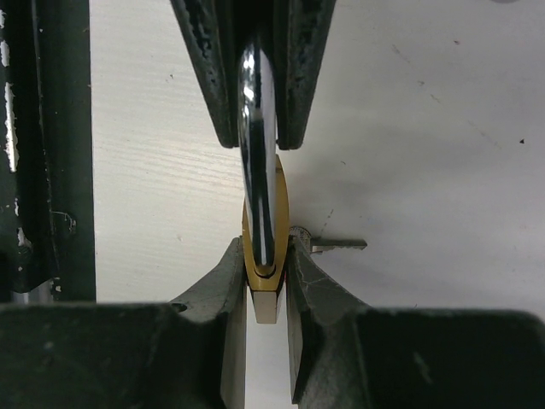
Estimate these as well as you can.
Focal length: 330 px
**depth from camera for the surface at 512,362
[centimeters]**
3.1 cm

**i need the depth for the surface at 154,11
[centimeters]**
15.7 cm

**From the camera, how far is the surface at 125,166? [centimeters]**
17.8 cm

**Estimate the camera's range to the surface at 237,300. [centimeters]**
8.2 cm

